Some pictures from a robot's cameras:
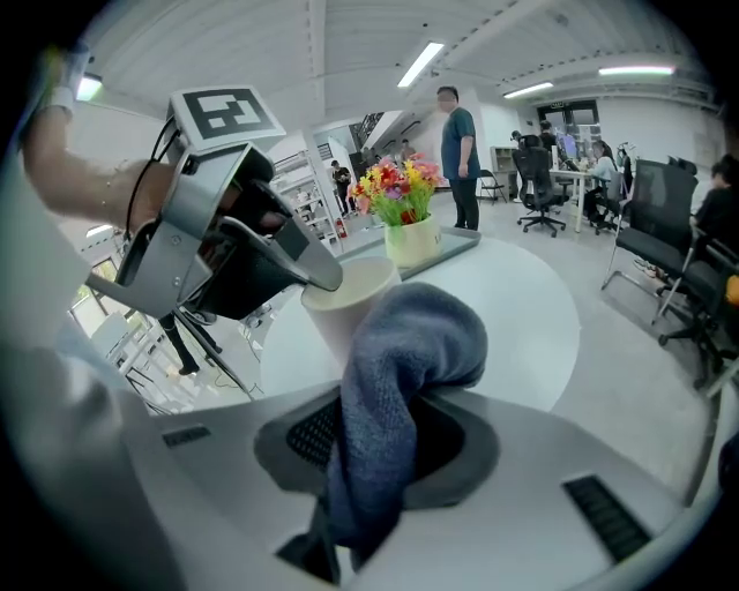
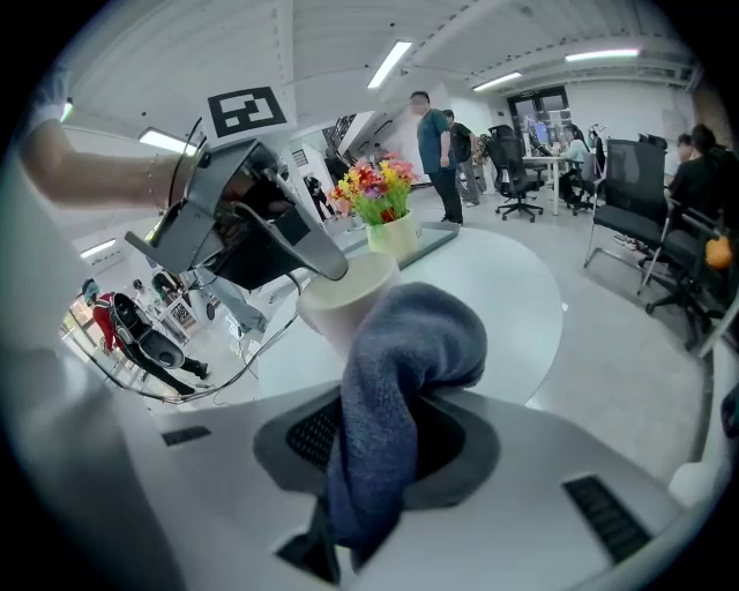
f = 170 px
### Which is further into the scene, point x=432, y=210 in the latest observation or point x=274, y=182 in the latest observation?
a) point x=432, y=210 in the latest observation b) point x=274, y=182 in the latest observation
a)

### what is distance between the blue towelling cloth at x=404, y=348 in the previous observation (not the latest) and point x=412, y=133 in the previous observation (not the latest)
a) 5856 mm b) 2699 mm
a)

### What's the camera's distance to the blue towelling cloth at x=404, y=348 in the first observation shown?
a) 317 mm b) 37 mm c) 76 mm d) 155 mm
c)

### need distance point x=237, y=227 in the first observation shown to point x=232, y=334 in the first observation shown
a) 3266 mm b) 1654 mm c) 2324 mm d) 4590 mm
c)

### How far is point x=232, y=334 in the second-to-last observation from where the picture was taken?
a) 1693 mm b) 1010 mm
a)

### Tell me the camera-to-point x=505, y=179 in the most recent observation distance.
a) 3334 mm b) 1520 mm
b)

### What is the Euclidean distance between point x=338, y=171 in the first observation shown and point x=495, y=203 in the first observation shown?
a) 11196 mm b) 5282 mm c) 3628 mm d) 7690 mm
c)

